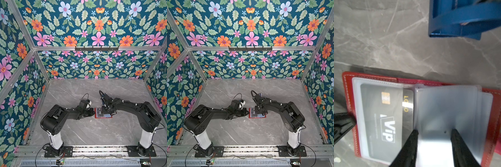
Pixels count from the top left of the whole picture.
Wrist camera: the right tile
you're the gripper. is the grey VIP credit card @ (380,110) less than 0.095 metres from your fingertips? yes
